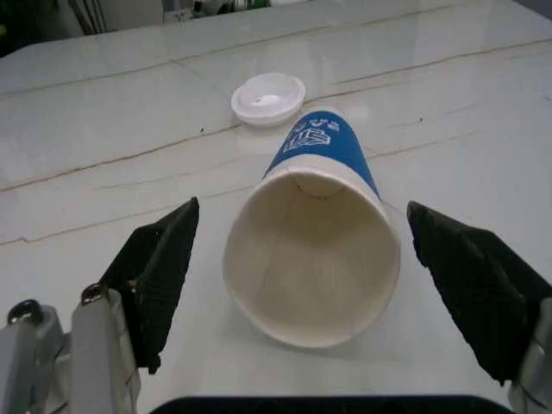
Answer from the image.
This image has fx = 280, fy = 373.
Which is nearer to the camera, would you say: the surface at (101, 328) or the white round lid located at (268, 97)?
surface at (101, 328)
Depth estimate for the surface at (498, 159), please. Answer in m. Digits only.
0.237
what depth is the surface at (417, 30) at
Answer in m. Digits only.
0.462
